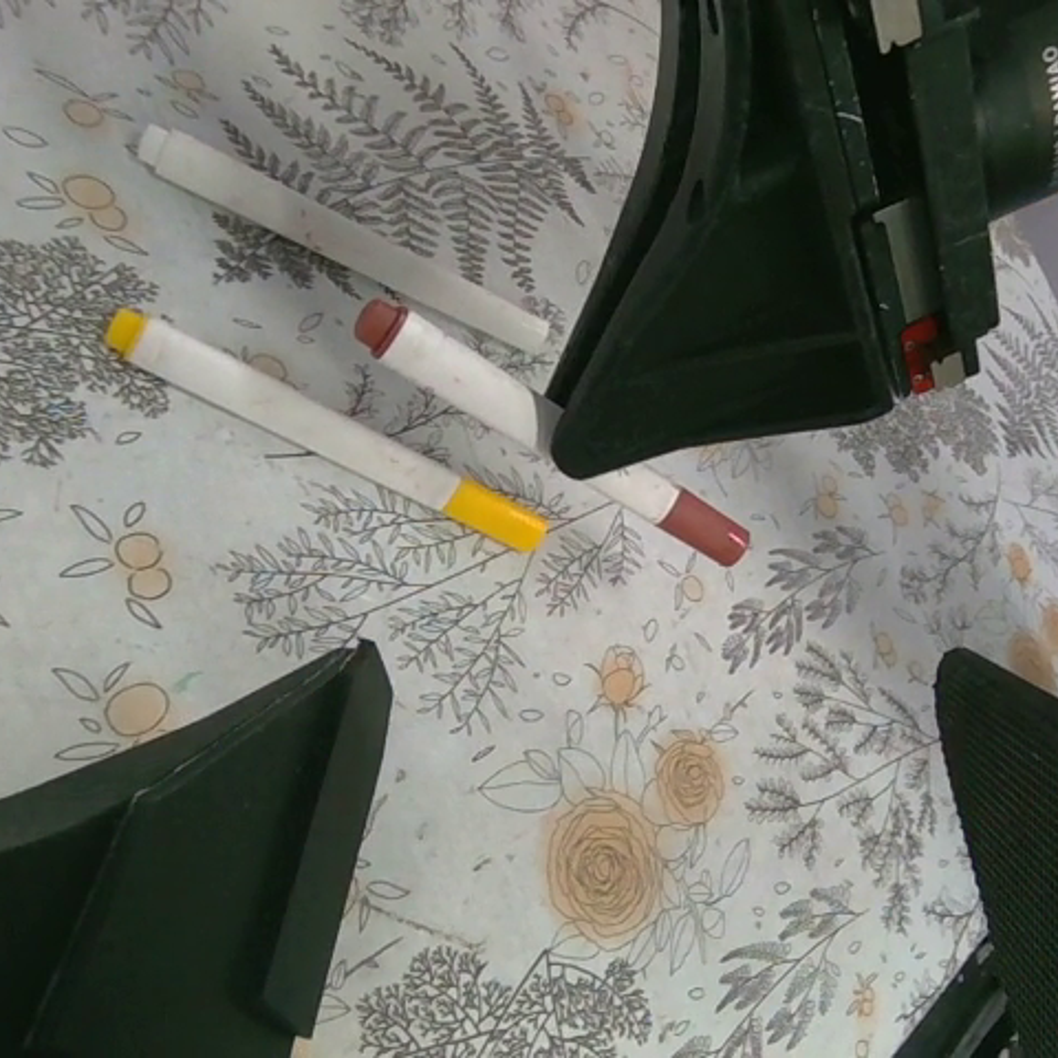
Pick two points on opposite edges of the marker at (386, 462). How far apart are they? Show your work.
True size ~ 12.1 cm
Endpoints: (110, 324), (540, 539)
Apparent size = sqrt((540 - 110)**2 + (539 - 324)**2) = 481 px
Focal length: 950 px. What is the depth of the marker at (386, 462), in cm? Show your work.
Distance from the camera = focal length * true size / apparent size = 950 * 12.1 / 481 = 23.9 cm
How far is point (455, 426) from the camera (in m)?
0.286
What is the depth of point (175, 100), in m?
0.262
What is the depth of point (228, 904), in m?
0.097
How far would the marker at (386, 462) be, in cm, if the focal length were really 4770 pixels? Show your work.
Distance from the camera = focal length * true size / apparent size = 4770 * 12.1 / 481 = 120.0 cm
